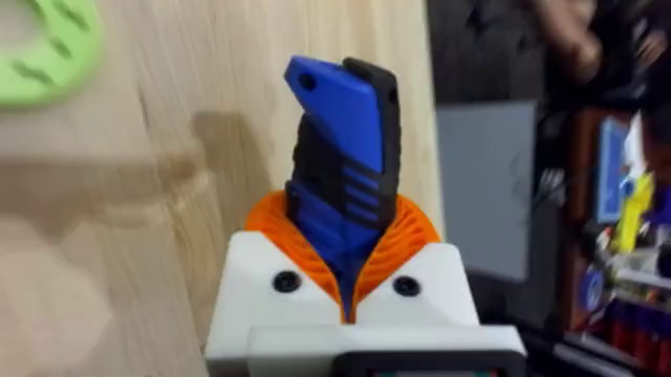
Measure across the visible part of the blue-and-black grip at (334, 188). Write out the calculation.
Actual size ≈ 4.7 cm
Edge pixels: (285, 189), (396, 188)
Apparent size = √((396 − 285)² + (189 − 188)²) = 111 px
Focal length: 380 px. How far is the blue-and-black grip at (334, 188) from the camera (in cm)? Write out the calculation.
Depth = focal length × actual size ÷ apparent size = 380 × 4.7 ÷ 111 = 16.1 cm
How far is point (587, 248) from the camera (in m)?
1.101
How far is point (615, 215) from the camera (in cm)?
118.4
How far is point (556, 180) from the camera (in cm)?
118.5
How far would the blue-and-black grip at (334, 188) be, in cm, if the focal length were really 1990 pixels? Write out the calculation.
Depth = focal length × actual size ÷ apparent size = 1990 × 4.7 ÷ 111 = 84.3 cm
